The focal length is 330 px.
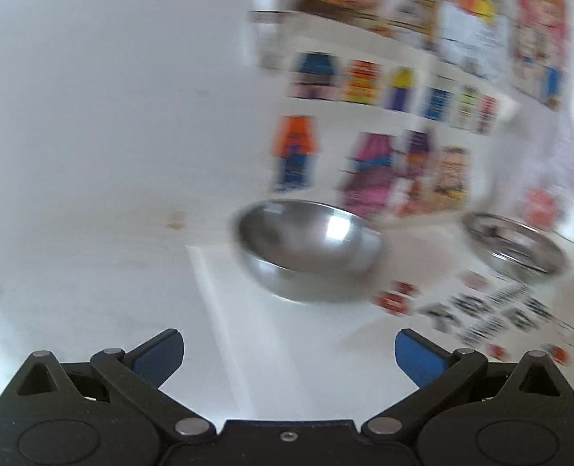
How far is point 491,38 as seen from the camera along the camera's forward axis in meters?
0.334

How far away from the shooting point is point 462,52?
12.98 inches

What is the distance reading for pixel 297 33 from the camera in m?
0.257

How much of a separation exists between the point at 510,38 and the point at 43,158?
60.4cm

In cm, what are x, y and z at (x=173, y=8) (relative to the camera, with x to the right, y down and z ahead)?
(-9.1, -18.3, 20.9)

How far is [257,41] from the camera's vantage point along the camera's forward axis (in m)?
0.249

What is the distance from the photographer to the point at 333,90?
11.76 inches

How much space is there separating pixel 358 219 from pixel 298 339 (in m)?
0.126

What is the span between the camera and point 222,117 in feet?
0.895

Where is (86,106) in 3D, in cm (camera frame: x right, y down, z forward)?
(-16.4, -10.6, 21.9)

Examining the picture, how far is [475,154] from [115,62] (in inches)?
18.47

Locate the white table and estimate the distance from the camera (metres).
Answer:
(241, 367), 0.199 metres

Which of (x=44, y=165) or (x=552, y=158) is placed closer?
(x=44, y=165)

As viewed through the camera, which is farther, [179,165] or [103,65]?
[179,165]

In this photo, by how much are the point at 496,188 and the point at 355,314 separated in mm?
410

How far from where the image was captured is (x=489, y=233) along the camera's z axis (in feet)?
1.327

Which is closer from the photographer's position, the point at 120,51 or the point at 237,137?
the point at 120,51

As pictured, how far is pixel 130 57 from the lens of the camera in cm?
21.5
